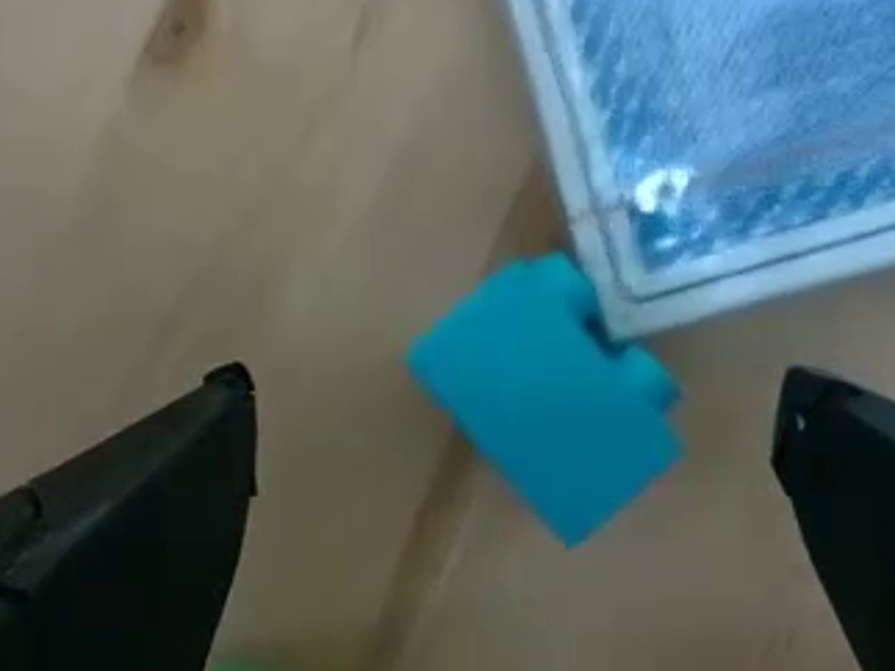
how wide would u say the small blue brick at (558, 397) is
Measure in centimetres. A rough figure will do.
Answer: about 2cm
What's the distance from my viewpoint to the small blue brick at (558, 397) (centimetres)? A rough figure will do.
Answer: about 11cm
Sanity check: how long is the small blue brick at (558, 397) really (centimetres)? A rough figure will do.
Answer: about 3cm
